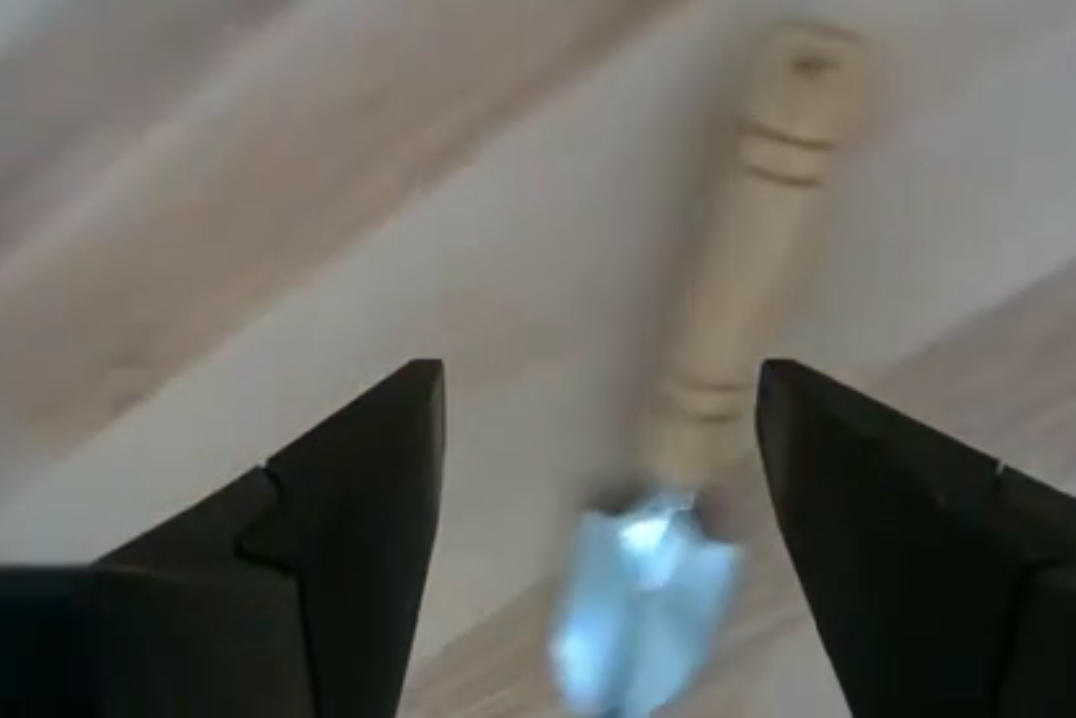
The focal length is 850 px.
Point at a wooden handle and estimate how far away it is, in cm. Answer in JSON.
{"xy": [812, 71], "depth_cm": 19.7}
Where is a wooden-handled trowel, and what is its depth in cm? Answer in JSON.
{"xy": [656, 573], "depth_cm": 24.0}
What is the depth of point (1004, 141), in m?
0.203
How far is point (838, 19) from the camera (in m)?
0.193
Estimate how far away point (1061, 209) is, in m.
0.208
